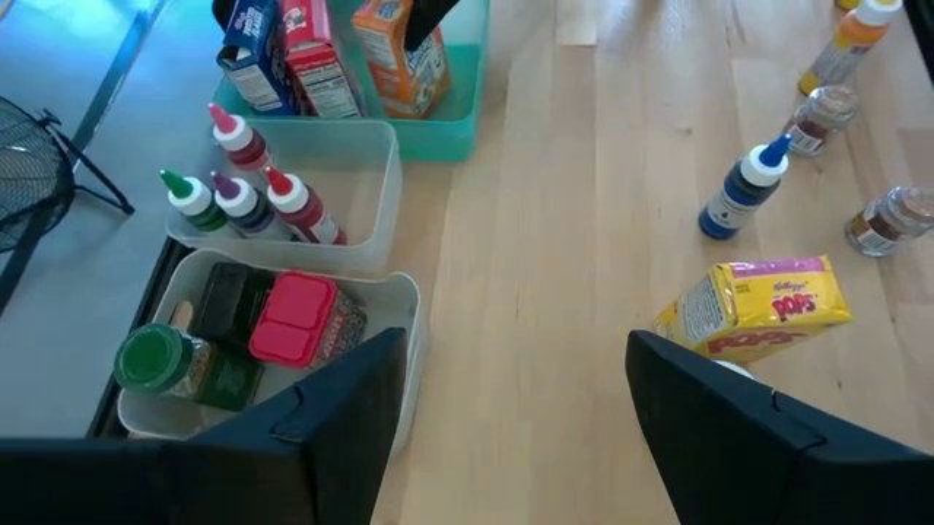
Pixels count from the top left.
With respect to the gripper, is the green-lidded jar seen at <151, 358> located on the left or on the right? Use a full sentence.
Relative to the end effector, the green-lidded jar seen at <151, 358> falls on the left.
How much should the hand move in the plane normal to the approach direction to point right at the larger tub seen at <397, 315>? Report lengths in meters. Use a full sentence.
The in-plane displacement from the gripper axis to the larger tub seen at <397, 315> amounts to 0.075 meters to the left and 0.123 meters down.
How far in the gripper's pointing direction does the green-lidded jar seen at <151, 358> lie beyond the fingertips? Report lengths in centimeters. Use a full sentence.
Only counting the approach direction, the green-lidded jar seen at <151, 358> is forward of the fingertip plane by 16.4 centimeters.
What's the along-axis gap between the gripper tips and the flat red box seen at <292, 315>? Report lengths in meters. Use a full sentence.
Along the tool axis, the flat red box seen at <292, 315> sits beyond the tool tip by 0.203 meters.
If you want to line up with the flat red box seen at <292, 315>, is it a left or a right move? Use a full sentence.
To center on the flat red box seen at <292, 315>, the arm must translate left.
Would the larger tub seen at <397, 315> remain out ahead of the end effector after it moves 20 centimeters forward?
Yes.
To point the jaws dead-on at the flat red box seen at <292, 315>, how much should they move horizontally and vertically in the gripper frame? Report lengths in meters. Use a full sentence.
Aligning the claw with the flat red box seen at <292, 315> in gripper coordinates takes 0.137 meters to the left and 0.090 meters down.
